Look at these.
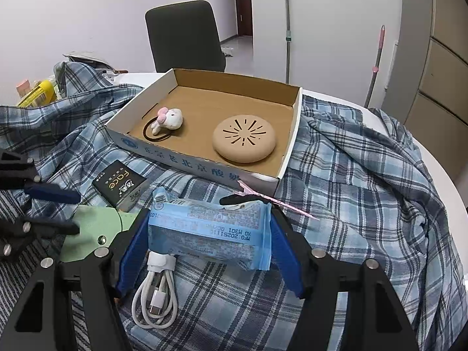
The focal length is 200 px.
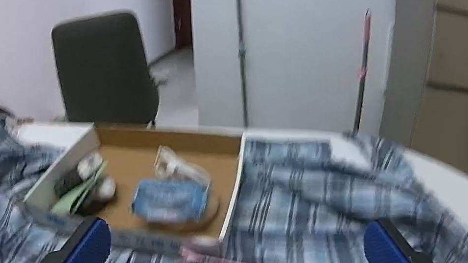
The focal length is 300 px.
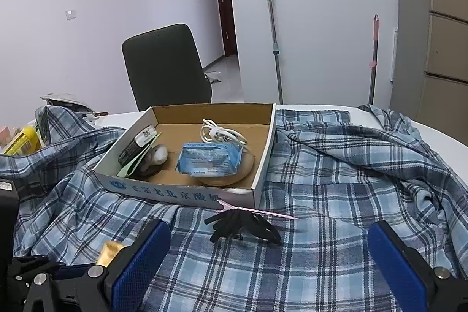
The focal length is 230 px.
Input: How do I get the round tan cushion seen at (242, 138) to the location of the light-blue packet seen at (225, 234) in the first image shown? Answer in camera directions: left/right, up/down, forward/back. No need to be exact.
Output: Left by 34 millimetres, down by 66 millimetres, back by 150 millimetres.
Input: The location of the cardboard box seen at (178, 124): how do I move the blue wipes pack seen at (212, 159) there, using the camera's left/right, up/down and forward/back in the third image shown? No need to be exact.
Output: Left by 104 millimetres, up by 63 millimetres, forward by 151 millimetres.
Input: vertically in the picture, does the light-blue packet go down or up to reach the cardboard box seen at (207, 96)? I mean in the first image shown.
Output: Up.
